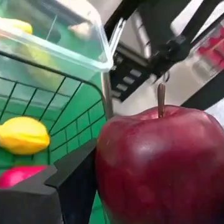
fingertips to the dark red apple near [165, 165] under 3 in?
yes
